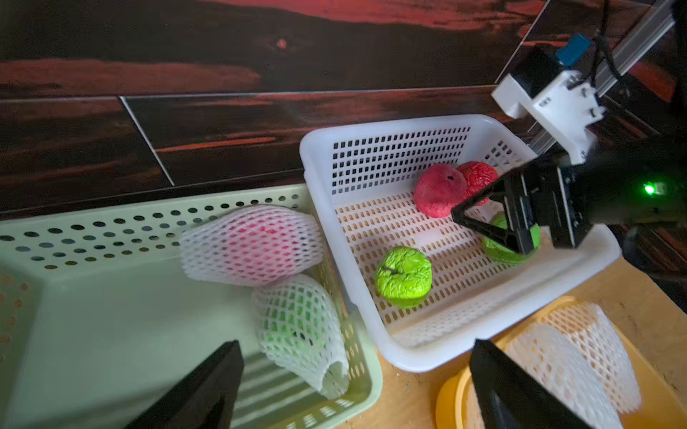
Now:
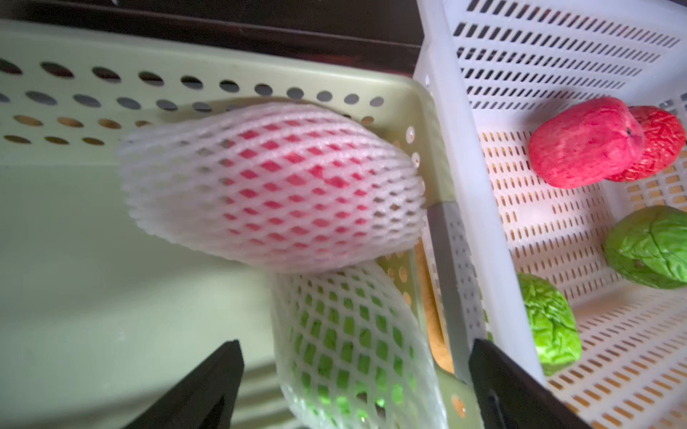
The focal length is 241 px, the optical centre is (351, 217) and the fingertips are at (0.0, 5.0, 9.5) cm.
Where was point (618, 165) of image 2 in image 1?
[452, 196]
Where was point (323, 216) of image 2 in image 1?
[268, 254]
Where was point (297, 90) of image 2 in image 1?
[255, 200]
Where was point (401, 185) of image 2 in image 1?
[306, 233]
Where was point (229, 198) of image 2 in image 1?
[226, 254]
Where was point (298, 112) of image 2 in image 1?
[254, 209]
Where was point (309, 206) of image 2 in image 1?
[261, 250]
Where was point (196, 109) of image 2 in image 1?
[210, 219]
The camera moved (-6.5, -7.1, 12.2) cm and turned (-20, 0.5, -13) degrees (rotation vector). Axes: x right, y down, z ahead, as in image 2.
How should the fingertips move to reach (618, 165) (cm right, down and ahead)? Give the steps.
Match in image 1: (452, 196)
Lens distortion: small
Corrected for the turn = (452, 196) rotated by (20, -0.5, 13) degrees = (470, 132)
Disparity in x = 470 - 618 = -148 px
Pixels from centre = 470 - 351 = 119 px
Depth = (focal length · move right - pixels from centre · move ahead) / disparity = (241 · (-6.5) - 119 · 12.2) / (-148) = (-1566.5 - 1451.8) / (-148) = -3018.3 / (-148) = 20.4 cm
Right of the camera ≈ 22.6 cm
Down from the camera ≈ -4.2 cm
From the fingertips = (right, down, depth) - fingertips = (22.6, -4.2, 20.4) - (0.0, 5.0, 9.5) = (22.6, -9.2, 10.9) cm
Between the fingers? no
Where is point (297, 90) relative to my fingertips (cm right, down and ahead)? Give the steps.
Match in image 1: (255, 200)
Lens distortion: small
Corrected for the turn = (255, 200) rotated by (20, -0.5, 13) degrees = (259, 85)
Disparity in x = 259 - 297 = -38 px
Pixels from centre = 259 - 351 = -92 px
Depth = (focal length · move right - pixels from centre · move ahead) / disparity = (241 · (-6.5) - (-92) · 12.2) / (-38) = (-1566.5 - (-1122.4)) / (-38) = -444.1 / (-38) = 11.7 cm
Right of the camera ≈ -2.7 cm
Down from the camera ≈ -5.8 cm
From the fingertips = (right, down, depth) - fingertips = (-2.7, -5.8, 11.7) - (0.0, 5.0, 9.5) = (-2.7, -10.8, 2.2) cm
Between the fingers? no
